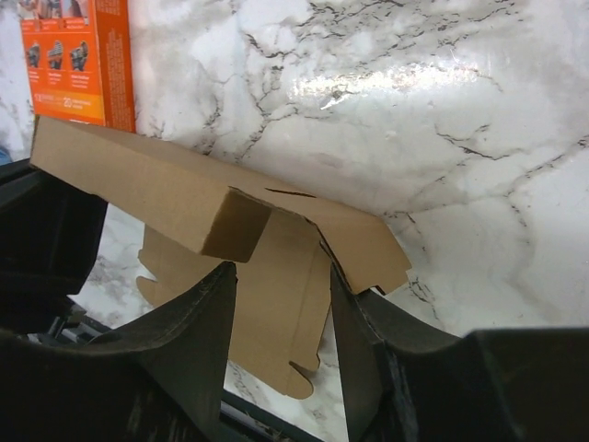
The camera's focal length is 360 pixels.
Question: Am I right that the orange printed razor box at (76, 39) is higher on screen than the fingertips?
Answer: Yes.

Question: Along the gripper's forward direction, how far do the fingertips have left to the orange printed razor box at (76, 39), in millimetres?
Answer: About 161 millimetres.

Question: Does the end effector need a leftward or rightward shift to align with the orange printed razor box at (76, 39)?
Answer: left

